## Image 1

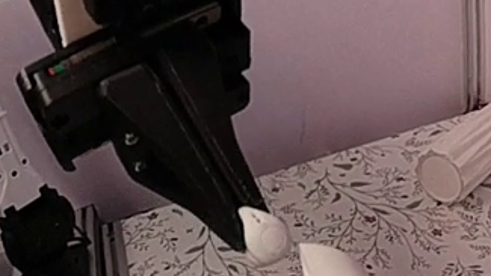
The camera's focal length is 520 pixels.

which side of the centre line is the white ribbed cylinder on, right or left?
right
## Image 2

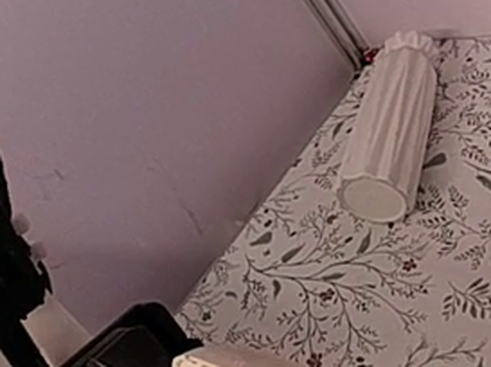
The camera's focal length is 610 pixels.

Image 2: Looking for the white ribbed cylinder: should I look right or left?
right
